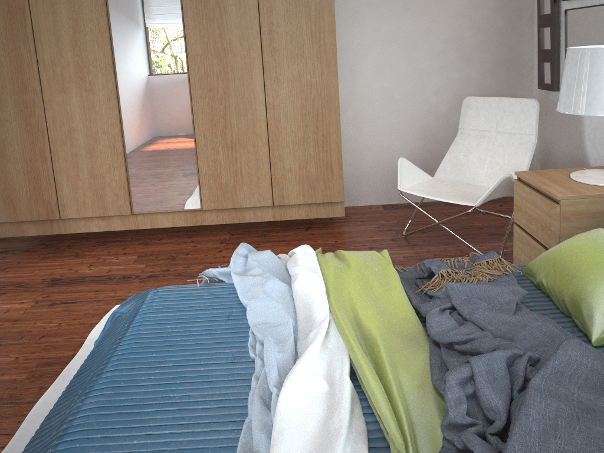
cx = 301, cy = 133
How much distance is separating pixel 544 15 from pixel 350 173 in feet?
5.46

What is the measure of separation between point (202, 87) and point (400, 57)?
1.43 metres

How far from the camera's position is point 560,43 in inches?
128

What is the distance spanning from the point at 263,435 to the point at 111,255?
2.30m

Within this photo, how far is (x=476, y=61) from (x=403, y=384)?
2815mm

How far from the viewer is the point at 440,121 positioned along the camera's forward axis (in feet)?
12.1

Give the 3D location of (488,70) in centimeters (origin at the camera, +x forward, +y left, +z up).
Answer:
(364, -132, 44)

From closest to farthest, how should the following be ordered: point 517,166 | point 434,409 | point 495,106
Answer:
point 434,409, point 517,166, point 495,106

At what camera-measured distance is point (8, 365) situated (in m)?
2.05

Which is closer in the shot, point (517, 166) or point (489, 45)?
point (517, 166)

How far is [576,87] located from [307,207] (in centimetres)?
167

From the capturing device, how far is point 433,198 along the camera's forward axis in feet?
9.26

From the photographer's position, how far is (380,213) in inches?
142

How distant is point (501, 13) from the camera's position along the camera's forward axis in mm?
3574

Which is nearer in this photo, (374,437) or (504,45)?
(374,437)

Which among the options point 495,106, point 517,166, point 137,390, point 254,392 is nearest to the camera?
point 254,392

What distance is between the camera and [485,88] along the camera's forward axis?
366 centimetres

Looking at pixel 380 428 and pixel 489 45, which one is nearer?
pixel 380 428

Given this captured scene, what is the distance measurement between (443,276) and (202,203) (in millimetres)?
1785

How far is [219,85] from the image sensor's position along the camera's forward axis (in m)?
3.05

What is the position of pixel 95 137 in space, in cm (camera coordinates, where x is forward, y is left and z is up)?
(310, 124, -2)

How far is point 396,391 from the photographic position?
119 centimetres

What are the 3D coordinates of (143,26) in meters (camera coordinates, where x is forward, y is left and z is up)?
(3.01, 0.93, 0.62)
